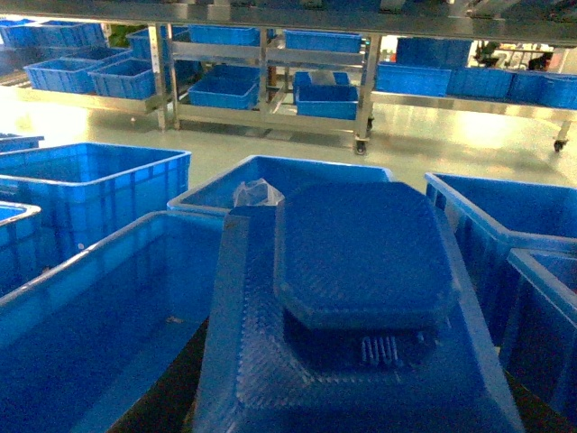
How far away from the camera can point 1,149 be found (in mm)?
909

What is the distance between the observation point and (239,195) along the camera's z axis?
0.733m

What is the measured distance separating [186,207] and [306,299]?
449 mm

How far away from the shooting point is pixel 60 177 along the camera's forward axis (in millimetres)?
899

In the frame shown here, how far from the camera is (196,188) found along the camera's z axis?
0.583 metres

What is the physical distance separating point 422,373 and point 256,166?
0.858 metres

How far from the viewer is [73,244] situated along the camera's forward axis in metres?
0.594

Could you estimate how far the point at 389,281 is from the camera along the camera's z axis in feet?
0.202

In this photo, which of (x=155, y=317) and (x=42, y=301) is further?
(x=155, y=317)

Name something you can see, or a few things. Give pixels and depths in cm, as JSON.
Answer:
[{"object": "bin", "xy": [100, 308], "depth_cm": 36.0}]

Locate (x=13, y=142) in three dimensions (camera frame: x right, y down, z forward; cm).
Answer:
(-73.5, -21.2, 94.0)

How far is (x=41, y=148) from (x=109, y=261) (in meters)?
0.675

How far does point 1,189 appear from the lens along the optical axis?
573 mm

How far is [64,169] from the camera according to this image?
2.988 feet

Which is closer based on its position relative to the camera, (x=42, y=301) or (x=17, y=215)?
(x=42, y=301)

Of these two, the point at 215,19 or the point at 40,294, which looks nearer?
the point at 40,294

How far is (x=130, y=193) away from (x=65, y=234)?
139 millimetres

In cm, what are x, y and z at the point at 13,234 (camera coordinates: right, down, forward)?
(-32.8, 1.2, 42.0)
